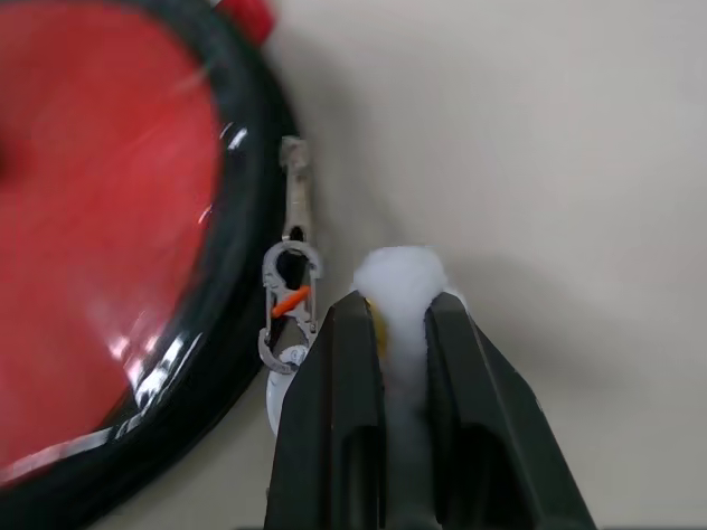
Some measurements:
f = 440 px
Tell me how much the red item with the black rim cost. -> Can't tell its price from the photo.
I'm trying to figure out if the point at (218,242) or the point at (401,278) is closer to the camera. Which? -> the point at (401,278)
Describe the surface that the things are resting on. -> A plain, pale off-white surface.
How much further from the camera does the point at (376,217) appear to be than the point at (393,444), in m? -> 0.072 metres
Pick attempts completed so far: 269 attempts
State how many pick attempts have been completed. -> 269 attempts
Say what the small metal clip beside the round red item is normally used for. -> It is normally used to hook or fasten things together.
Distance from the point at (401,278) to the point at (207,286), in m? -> 0.059 metres
